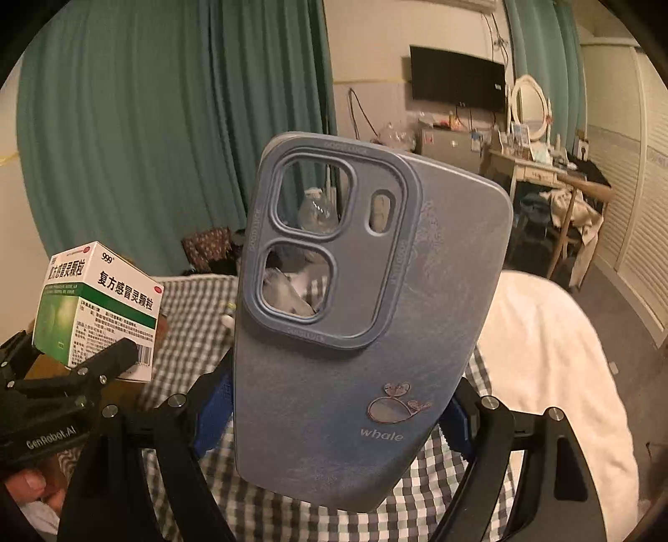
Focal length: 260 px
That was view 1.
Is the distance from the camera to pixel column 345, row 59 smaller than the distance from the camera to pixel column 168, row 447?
no
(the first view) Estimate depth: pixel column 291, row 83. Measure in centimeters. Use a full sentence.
The distance between the lens and pixel column 291, row 83 is 137 cm.
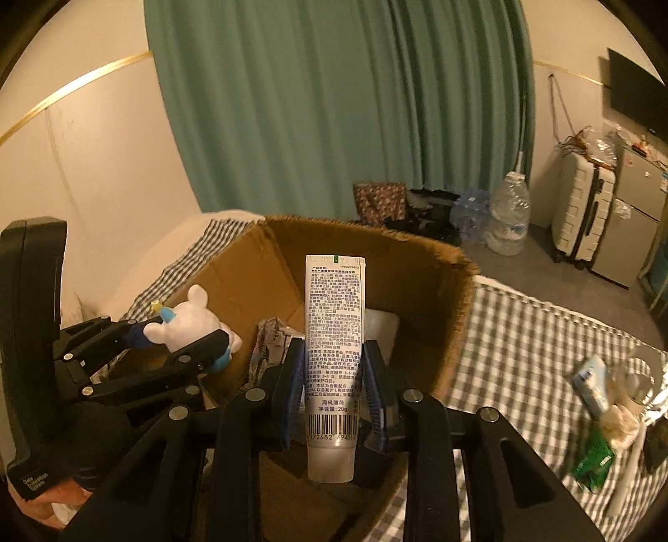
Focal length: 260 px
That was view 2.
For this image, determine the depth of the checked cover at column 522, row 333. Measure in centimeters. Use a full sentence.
The distance from the camera to the checked cover at column 522, row 333 comes out to 24 cm.
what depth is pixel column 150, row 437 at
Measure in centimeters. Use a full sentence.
Pixel column 150, row 437 has a depth from the camera of 5 cm.
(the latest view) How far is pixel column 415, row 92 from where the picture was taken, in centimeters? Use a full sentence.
Judging by eye, pixel column 415, row 92 is 132 cm from the camera.
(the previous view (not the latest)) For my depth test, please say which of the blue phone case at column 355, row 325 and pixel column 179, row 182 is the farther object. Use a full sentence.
In terms of distance to the camera, between the blue phone case at column 355, row 325 and pixel column 179, row 182 the larger belongs to pixel column 179, row 182.
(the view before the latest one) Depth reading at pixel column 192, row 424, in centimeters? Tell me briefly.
The camera depth at pixel column 192, row 424 is 6 cm.
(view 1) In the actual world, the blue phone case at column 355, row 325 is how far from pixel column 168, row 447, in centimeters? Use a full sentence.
The real-world distance between the blue phone case at column 355, row 325 and pixel column 168, row 447 is approximately 7 cm.
